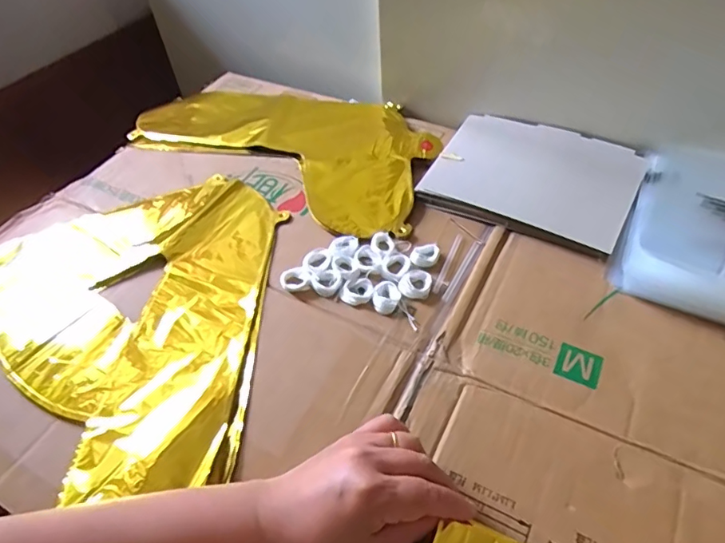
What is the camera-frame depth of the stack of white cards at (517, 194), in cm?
55.8
